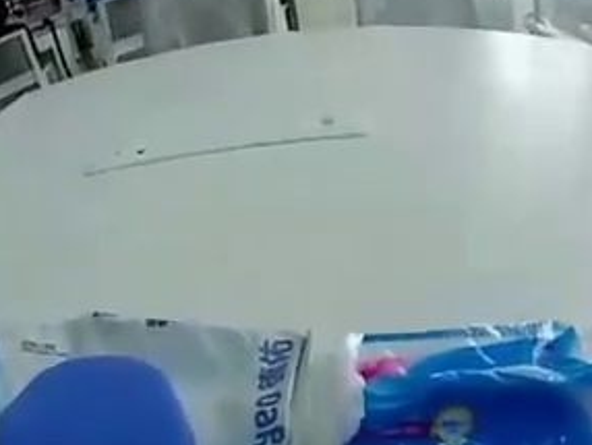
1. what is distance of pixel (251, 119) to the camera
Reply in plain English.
Maybe 48.5cm.
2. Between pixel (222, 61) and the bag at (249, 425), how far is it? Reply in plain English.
Estimated: 70.2cm.
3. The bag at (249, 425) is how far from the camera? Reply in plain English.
About 17.2cm from the camera.
